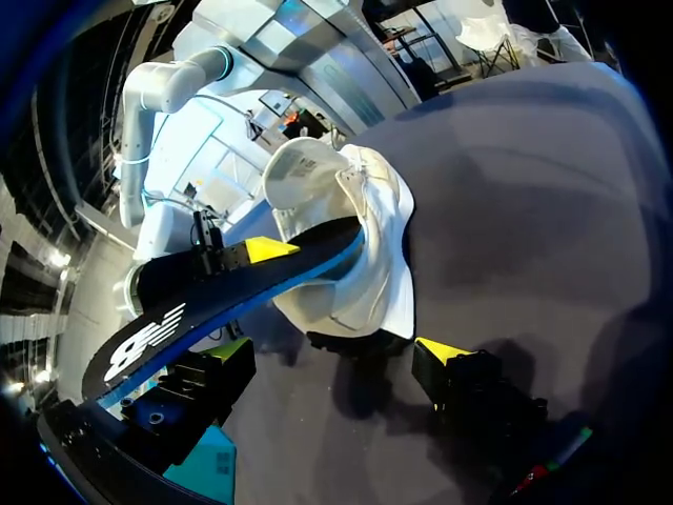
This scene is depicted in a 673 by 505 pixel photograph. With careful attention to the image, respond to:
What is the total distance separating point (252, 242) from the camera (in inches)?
6.66

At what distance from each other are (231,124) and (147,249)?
3107 millimetres

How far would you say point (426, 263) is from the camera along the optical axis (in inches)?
8.37

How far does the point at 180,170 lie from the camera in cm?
153.7

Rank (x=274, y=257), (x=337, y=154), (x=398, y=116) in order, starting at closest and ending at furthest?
(x=274, y=257) → (x=337, y=154) → (x=398, y=116)

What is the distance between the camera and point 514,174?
173 mm

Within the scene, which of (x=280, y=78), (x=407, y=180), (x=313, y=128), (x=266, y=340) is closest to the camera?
(x=407, y=180)

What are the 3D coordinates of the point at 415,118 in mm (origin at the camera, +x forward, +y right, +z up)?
(338, 152, 261)

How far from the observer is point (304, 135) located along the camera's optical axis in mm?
2205

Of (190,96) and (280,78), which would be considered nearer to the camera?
(190,96)

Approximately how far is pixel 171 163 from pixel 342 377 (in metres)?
2.164

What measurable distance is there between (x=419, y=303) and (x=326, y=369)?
5.01 inches

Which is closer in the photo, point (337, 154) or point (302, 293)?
point (302, 293)

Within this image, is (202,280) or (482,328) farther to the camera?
(202,280)

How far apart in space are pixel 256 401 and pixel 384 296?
0.273 meters

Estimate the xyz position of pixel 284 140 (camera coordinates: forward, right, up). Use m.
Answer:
(2.520, -0.641, 1.501)

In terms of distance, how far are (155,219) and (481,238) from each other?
403 mm

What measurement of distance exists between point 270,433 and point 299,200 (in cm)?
30.9

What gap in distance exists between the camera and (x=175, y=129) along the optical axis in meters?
1.418

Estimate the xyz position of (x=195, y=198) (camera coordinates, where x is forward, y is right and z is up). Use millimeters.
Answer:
(3122, -2346, 1000)

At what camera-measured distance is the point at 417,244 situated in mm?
229

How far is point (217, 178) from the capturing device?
117.71 inches

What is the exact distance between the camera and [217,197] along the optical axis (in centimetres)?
330.8
